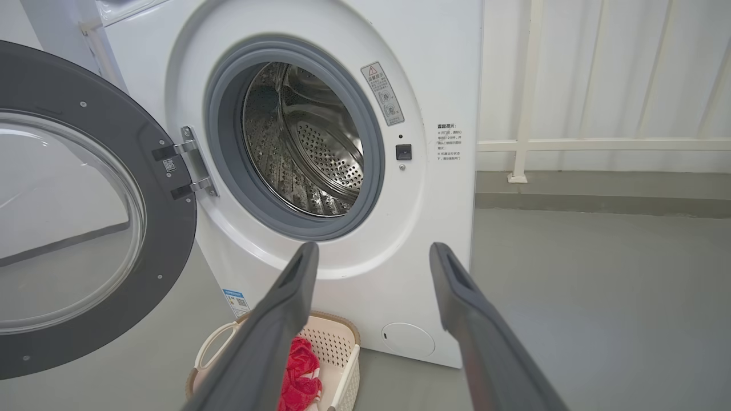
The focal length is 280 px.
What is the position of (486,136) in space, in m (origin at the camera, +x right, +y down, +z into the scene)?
(0.471, -0.255, 1.074)

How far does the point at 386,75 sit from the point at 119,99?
1.281ft

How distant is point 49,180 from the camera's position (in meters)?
0.358

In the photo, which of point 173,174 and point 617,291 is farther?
point 617,291

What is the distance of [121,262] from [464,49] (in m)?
0.577

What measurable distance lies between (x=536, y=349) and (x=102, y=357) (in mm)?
1051

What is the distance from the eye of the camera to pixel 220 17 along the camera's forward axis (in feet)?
1.261

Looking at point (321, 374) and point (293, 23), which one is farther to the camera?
point (321, 374)

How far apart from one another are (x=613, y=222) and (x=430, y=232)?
88.5 centimetres

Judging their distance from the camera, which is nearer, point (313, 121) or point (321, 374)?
point (321, 374)

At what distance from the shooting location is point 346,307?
553 millimetres

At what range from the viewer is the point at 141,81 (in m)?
0.458

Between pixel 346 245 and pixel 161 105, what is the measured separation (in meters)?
0.398

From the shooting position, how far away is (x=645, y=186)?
3.077ft

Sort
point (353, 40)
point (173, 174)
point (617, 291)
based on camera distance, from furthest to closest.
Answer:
point (617, 291)
point (173, 174)
point (353, 40)

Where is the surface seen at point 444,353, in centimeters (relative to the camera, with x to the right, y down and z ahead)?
(14.9, 28.1, 51.7)

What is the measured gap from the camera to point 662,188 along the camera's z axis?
3.003ft

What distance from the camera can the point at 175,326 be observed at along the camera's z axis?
2.525ft

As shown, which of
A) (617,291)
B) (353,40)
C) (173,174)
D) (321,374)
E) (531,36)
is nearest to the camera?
(353,40)

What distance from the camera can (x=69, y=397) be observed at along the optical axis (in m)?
0.598

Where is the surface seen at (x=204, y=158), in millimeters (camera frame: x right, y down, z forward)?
(-289, -79, 505)

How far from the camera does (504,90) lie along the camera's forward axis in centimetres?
99.7

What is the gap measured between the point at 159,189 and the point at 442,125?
457 mm
